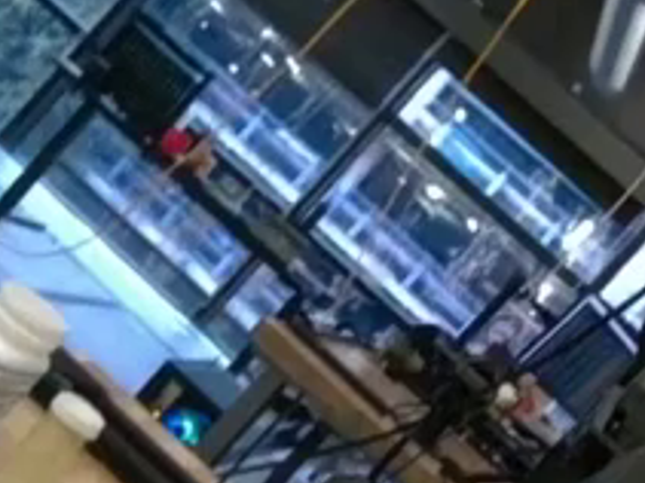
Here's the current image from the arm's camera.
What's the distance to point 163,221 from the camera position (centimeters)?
around 406.1 cm
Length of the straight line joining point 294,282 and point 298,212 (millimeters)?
around 398 mm
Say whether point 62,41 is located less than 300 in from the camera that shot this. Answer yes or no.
yes
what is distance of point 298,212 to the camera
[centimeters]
around 424.3 cm
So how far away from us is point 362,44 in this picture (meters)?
around 4.343 m
